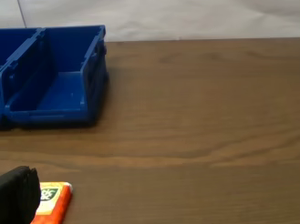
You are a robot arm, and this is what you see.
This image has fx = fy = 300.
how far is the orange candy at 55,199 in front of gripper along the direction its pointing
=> Close to 0.109 m.
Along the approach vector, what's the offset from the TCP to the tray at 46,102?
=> It's 0.280 m.
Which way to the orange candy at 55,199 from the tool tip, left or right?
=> It's left for the orange candy at 55,199.
